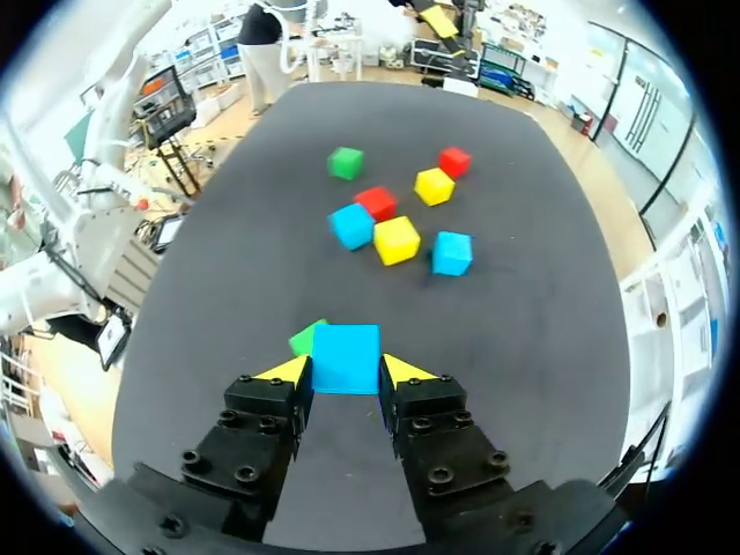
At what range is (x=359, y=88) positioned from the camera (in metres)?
0.471

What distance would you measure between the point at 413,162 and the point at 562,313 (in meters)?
0.280

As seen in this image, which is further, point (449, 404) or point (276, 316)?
point (276, 316)

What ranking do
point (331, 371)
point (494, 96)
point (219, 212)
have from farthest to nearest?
point (494, 96), point (219, 212), point (331, 371)

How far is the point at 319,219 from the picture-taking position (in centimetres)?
26.9

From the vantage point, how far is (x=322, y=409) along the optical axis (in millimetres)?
174

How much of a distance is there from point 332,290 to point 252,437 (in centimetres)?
17.4

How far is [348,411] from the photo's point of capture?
173 millimetres

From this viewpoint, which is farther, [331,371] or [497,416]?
[497,416]

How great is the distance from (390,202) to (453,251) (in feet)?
0.263

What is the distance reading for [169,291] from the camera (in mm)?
229

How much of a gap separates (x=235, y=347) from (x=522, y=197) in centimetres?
40.7

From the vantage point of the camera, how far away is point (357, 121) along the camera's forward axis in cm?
38.1

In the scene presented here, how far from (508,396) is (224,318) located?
279 mm

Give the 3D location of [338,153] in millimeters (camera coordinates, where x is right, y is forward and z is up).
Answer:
(-21, 284, 147)

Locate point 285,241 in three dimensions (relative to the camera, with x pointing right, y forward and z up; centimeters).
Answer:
(-7.5, 25.6, 3.1)

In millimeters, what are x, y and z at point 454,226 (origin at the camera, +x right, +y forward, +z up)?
(115, 260, 50)

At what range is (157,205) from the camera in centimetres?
137.8

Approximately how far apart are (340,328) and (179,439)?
0.725 feet

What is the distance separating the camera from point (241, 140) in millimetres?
376

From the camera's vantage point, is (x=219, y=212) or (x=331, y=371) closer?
(x=331, y=371)

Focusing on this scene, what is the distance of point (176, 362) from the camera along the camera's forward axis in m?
0.189

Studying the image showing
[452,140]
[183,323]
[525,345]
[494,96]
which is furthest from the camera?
[494,96]
